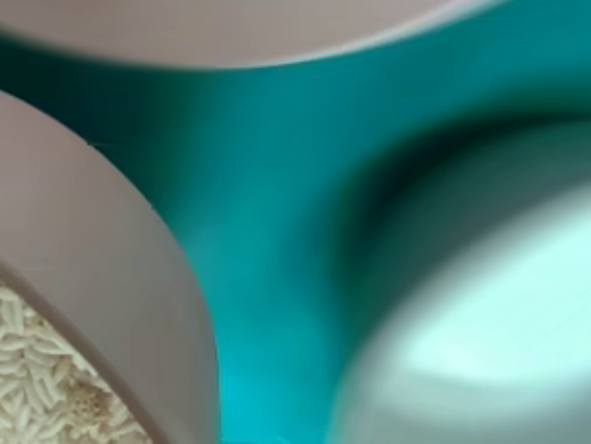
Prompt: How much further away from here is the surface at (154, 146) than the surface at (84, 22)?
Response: 3.0cm

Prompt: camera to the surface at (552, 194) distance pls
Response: 15.6cm

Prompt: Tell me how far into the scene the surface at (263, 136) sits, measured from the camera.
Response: 14.4cm

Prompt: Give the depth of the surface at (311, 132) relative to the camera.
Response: 14.5cm

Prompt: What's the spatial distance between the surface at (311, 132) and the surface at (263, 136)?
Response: 1.1cm

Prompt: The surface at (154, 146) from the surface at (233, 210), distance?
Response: 2.4cm

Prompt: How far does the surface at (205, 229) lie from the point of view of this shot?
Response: 15.4cm

